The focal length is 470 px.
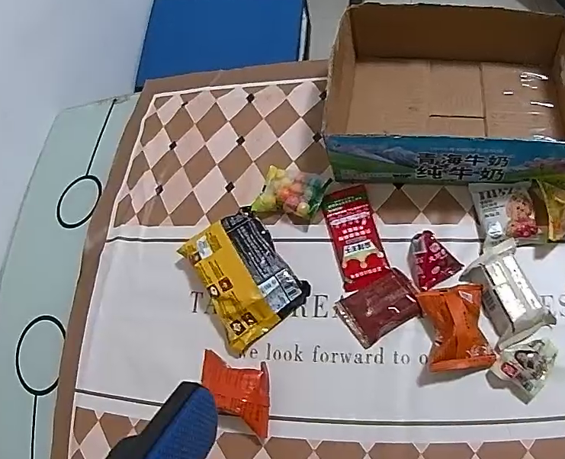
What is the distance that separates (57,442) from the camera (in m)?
0.560

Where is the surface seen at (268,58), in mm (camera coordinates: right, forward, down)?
(-52, 1129, -426)

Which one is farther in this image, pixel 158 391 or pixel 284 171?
pixel 284 171

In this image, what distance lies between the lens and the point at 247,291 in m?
0.549

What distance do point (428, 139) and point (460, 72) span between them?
0.243m

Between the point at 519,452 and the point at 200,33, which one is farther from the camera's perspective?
the point at 200,33

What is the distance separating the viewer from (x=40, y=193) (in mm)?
782

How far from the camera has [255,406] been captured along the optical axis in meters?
0.487

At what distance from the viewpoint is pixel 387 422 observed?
0.474m

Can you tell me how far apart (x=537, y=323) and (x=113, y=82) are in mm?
1038

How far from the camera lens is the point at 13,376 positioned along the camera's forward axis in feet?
2.065

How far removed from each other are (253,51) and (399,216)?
74.0 centimetres

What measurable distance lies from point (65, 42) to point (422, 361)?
0.917 meters

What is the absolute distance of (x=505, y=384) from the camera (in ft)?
1.497

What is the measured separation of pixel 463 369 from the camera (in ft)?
1.565

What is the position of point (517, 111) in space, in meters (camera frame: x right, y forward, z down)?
(0.338, 0.613, -0.180)

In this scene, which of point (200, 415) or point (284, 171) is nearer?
point (200, 415)
